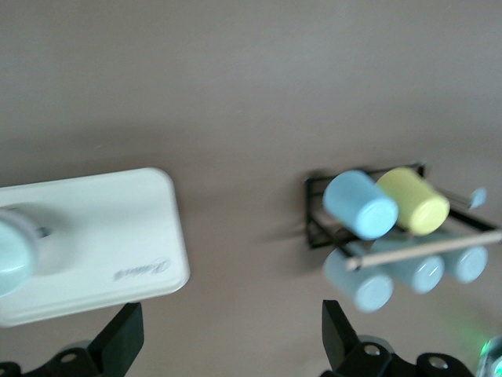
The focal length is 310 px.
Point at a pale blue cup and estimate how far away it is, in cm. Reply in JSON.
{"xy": [354, 200], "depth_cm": 39.9}
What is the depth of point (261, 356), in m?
0.618
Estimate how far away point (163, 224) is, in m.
0.490
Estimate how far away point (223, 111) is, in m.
0.460
